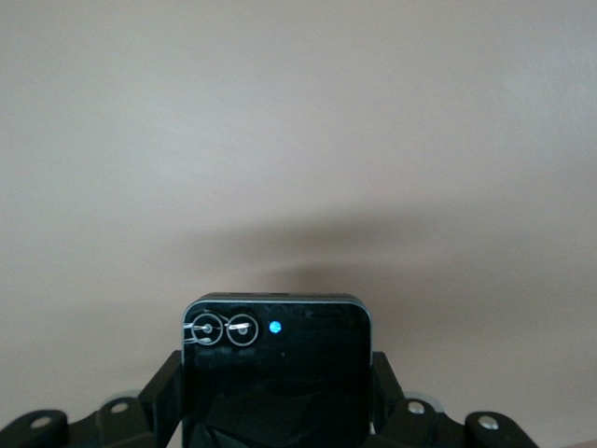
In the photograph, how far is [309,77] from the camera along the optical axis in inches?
10.37

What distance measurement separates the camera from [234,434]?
0.134 m

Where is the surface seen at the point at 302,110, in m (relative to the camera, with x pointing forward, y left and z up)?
(0.266, -0.001, 0.087)

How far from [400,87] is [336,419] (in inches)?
9.08

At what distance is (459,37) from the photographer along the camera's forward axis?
0.878 ft

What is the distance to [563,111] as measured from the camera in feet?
0.920

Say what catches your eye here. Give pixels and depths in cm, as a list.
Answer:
- small squarish black phone (277,373): 13.6 cm

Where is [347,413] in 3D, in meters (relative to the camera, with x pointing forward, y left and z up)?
(0.136, -0.017, -0.070)

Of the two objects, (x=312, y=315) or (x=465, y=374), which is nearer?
(x=312, y=315)

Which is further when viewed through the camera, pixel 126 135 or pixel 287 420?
pixel 126 135

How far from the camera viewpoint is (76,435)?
10.4 centimetres

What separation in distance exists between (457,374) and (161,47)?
34.7 cm

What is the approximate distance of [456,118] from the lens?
0.276 m

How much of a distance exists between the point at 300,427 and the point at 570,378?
0.993 feet

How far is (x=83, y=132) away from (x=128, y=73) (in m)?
0.053

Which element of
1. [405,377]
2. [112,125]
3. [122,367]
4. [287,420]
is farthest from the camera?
[405,377]

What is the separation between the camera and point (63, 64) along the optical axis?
0.250m

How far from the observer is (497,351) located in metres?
0.306
